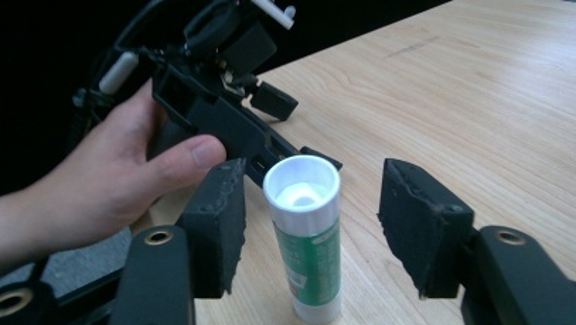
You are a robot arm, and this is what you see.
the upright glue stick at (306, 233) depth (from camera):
101mm
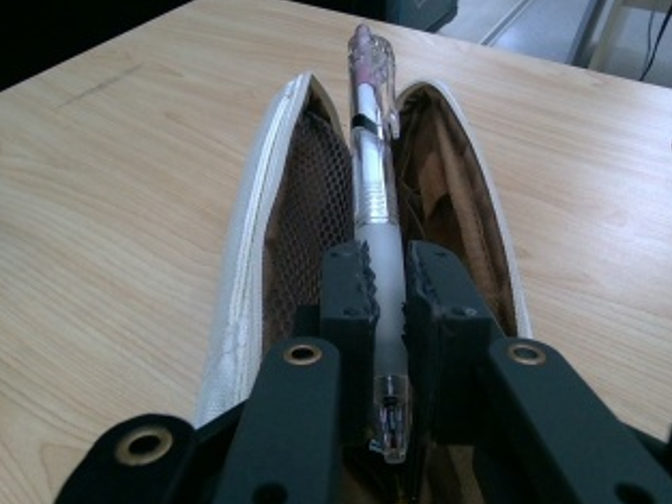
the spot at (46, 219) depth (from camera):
311mm
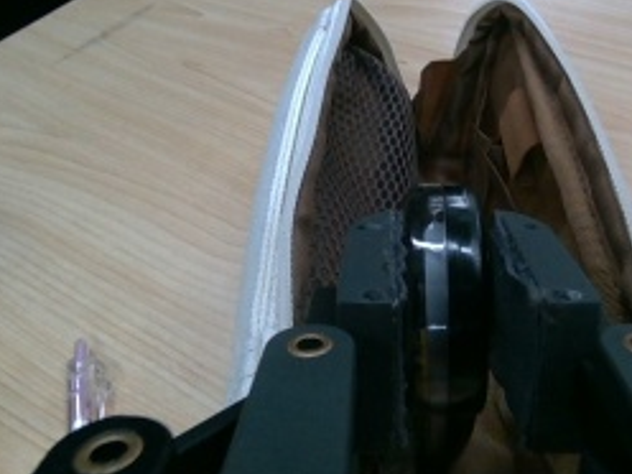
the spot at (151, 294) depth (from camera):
265mm
